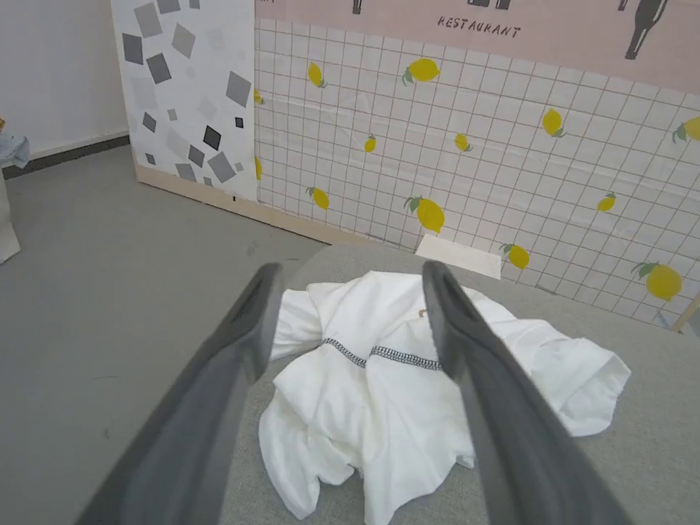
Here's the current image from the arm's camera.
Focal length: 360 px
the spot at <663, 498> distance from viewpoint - 25.6 centimetres.
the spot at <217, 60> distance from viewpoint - 98.6 centimetres.
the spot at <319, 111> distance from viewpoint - 95.7 centimetres.
